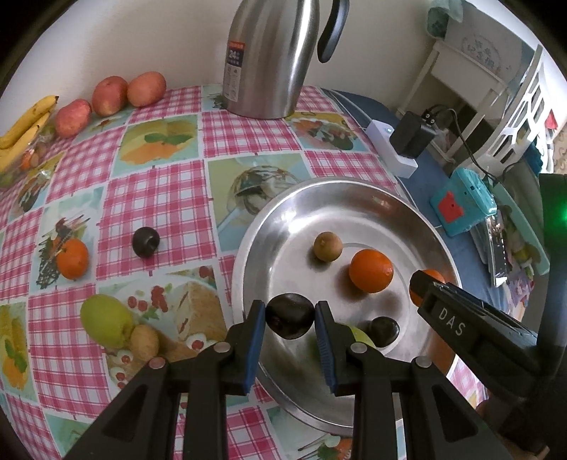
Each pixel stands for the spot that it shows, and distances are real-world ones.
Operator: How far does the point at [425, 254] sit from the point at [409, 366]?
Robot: 193 mm
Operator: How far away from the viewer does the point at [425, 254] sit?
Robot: 216 mm
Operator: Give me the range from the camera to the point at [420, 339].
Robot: 182 mm
